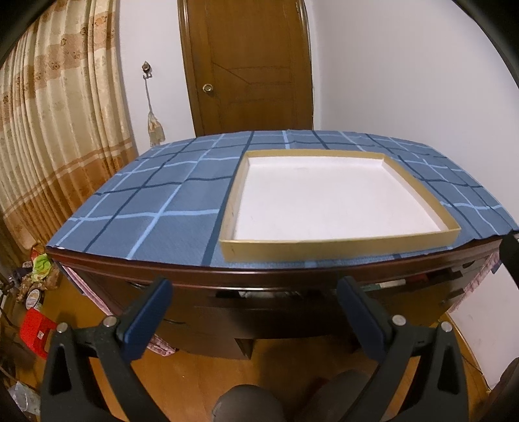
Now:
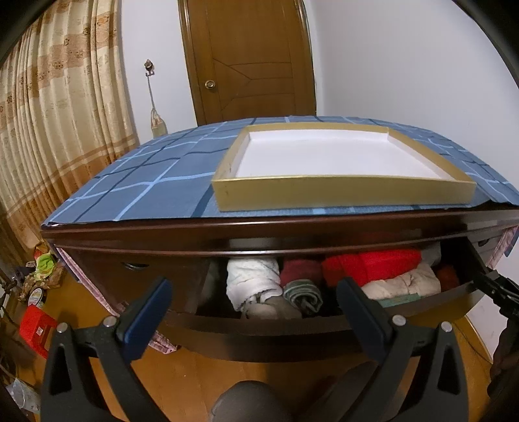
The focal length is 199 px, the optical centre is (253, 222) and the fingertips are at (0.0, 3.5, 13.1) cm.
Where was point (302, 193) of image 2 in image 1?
[297, 250]
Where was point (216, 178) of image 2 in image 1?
[221, 228]
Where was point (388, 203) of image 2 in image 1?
[371, 255]
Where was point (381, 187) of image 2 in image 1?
[367, 243]
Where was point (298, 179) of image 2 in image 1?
[294, 244]
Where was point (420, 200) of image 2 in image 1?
[401, 250]
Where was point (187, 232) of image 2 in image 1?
[197, 275]
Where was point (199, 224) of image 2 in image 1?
[207, 271]
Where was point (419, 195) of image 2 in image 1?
[401, 246]
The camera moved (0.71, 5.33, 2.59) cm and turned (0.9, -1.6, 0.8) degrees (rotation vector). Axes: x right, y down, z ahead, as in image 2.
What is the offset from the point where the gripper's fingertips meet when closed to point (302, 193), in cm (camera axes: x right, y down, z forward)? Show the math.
In image 1: (297, 250)
Lens distortion: small
With the camera's turn undone = (297, 250) rotated by (-0.9, 1.6, -0.8) degrees = (303, 253)
Disparity in y = 253 - 193 = 60 px
Pixels from centre = 253 - 222 = 31 px
Depth = (focal length * move down - pixels from centre * move ahead) / disparity = (199 * 5.33 - 31 * 2.59) / 60 = (1060.67 - 80.29) / 60 = 980.38 / 60 = 16.3 cm
Right of the camera = (x - centre x) * depth / focal length = (302 - 253) * 16.3 / 199 = 4.0 cm
Down from the camera = (y - centre y) * depth / focal length = (193 - 222) * 16.3 / 199 = -2.4 cm
From the fingertips = (right, down, depth) - fingertips = (4.0, -2.4, 16.3) - (0.0, 3.5, 13.1) = (4.0, -5.9, 3.2) cm
Between the fingers? no
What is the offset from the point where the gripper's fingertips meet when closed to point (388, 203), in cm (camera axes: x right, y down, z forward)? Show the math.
In image 1: (371, 255)
Lens distortion: too large to triangulate
Estimated depth ≈ 15.3 cm
Right of the camera ≈ 12.4 cm
Down from the camera ≈ -1.7 cm
From the fingertips = (right, down, depth) - fingertips = (12.4, -1.7, 15.3) - (0.0, 3.5, 13.1) = (12.4, -5.2, 2.2) cm
Between the fingers? no
